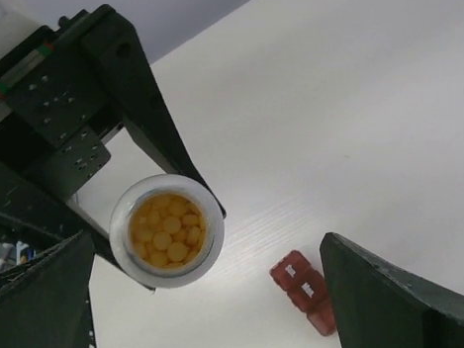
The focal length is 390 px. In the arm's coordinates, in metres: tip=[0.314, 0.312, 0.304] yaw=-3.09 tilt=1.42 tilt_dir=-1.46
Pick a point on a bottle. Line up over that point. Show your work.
Bottle: at (168, 220)
Where the gripper would land: (211, 245)
Gap right in the image ≈ -0.016 m
Gap up in the image ≈ 0.012 m
Image right, in the arm's axes = (cos(yaw), sin(yaw)) = (cos(-3.09), sin(-3.09)) = (-0.999, -0.052)
Image up, in the arm's axes = (-sin(yaw), cos(yaw)) = (0.052, -0.999)
Move = gap right × image right + gap up × image up = -0.016 × (-0.999, -0.052) + 0.012 × (0.052, -0.999) = (0.017, -0.011) m
New position = tip + move = (0.314, 0.312) + (0.017, -0.011) = (0.331, 0.301) m
Distance to move = √(0.017² + (-0.011)²) = 0.02025 m
Lined up to begin with (within 0.02 m)? 0.02025 ≥ 0.02, so no
